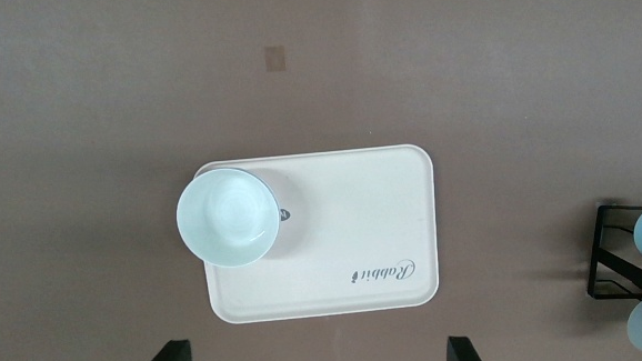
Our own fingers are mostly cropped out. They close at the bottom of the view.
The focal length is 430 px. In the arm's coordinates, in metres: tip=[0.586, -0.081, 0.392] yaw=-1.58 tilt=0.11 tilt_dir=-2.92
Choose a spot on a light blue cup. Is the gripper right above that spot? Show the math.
Light blue cup: at (228, 207)
Going straight down, the gripper lands at: (333, 171)
Gap right in the image ≈ -0.133 m
Gap up in the image ≈ -0.039 m
Image right, in the arm's axes = (cos(yaw), sin(yaw)) = (cos(-1.58), sin(-1.58)) = (-0.009, -1.000)
Image up, in the arm's axes = (-sin(yaw), cos(yaw)) = (1.000, -0.009)
Move = gap right × image right + gap up × image up = -0.133 × (-0.009, -1.000) + (-0.039) × (1.000, -0.009) = (-0.038, 0.133) m
Goal = tip + move = (0.586, -0.081) + (-0.038, 0.133) = (0.548, 0.052) m
Distance to move = √((-0.038)² + 0.133²) = 0.138 m
Lined up (within 0.02 m)? 0.138 ≥ 0.02, so no
